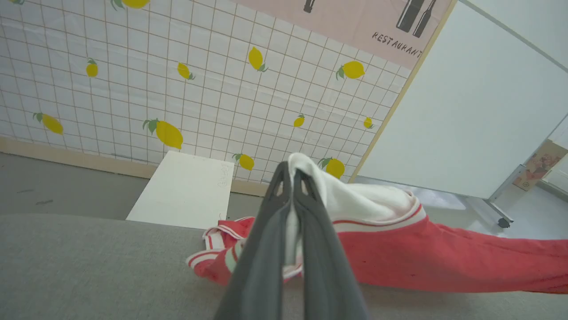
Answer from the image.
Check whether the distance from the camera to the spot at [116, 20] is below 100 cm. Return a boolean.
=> True
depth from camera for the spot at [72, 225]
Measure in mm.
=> 242 mm
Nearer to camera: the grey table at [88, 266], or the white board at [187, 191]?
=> The grey table
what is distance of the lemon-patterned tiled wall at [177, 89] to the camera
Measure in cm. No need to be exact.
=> 62 cm
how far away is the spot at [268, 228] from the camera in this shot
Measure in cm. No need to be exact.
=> 7 cm
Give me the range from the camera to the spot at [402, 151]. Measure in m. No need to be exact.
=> 1.08 m
